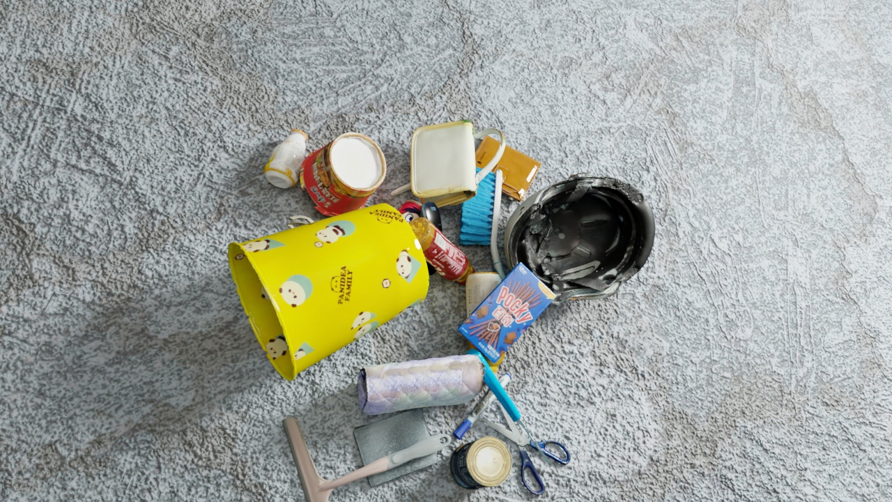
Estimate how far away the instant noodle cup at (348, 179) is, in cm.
114.1
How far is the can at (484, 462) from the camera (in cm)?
102.1
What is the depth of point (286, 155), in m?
1.138
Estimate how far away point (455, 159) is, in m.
1.159
